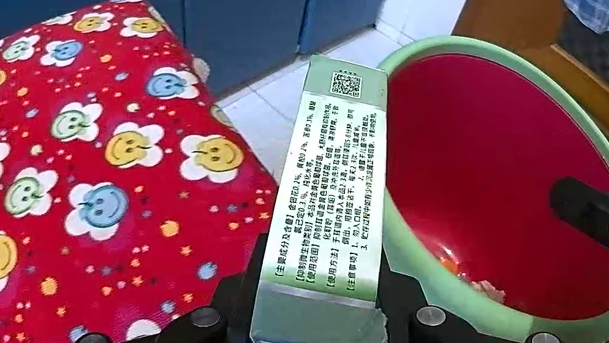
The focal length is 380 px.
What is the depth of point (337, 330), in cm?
7.1
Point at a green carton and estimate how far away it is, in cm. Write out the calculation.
Pixel: (330, 181)
Endpoints: (272, 216), (383, 228)
Span in pixels = sqrt((383 - 272)^2 + (228 - 216)^2) = 112 px
Actual span: about 2.5 cm
Depth = focal length * actual span / span in pixels = 380 * 2.5 / 112 = 8.5 cm
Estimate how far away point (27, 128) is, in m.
0.20
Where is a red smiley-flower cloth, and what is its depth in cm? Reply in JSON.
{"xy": [84, 218], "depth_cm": 17.3}
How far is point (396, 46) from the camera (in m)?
1.32
